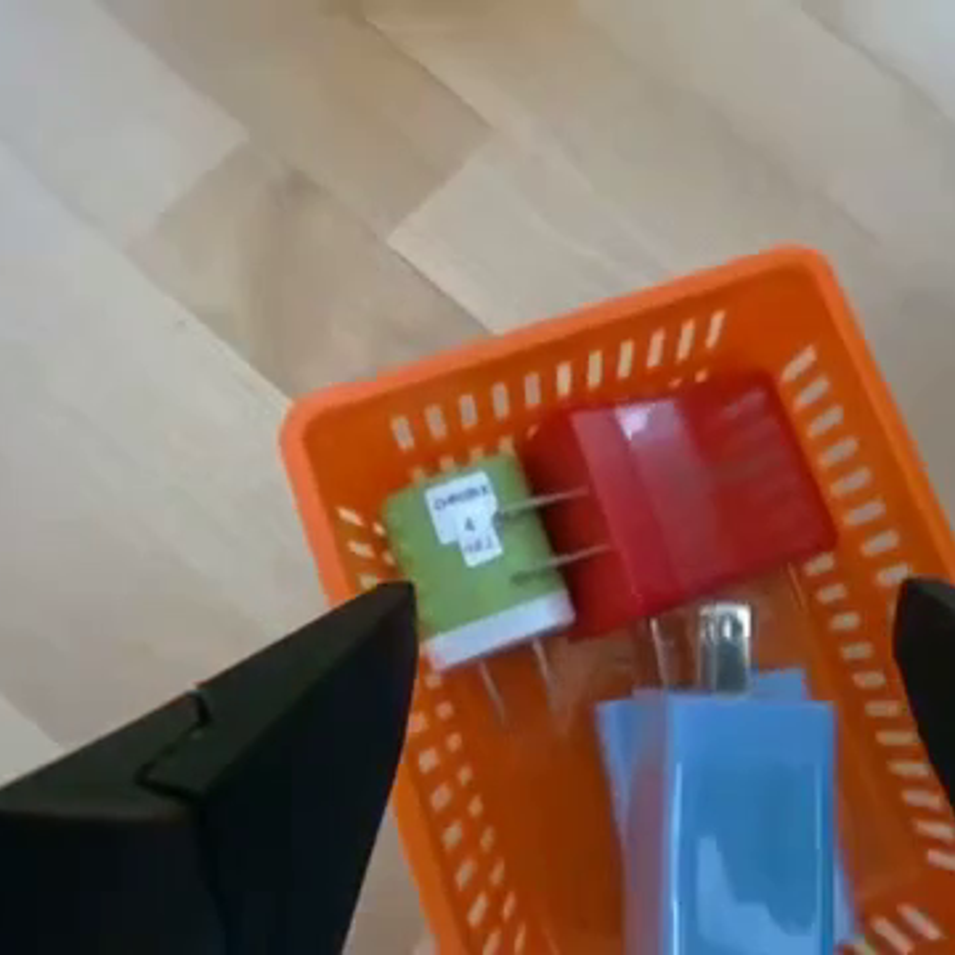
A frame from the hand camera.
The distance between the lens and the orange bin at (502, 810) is 19.6 centimeters.
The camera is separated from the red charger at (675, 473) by 17.9 centimeters.
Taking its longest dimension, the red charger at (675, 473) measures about 6.0 centimeters.
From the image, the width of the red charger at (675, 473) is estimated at 4.2 centimeters.
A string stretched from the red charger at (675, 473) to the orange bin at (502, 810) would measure 8.7 centimeters.
